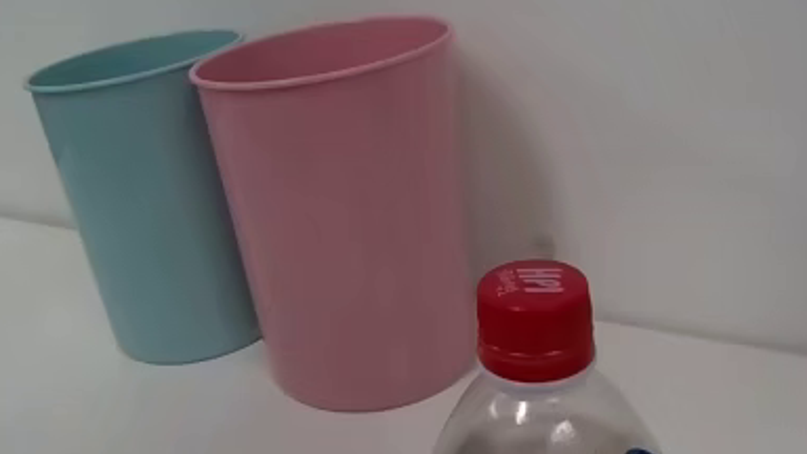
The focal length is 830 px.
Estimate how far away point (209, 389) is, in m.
0.594
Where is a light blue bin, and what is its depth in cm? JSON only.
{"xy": [133, 152], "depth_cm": 56.1}
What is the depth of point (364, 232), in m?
0.485
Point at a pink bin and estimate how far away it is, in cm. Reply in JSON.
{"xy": [343, 181], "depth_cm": 47.1}
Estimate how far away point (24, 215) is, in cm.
100.6
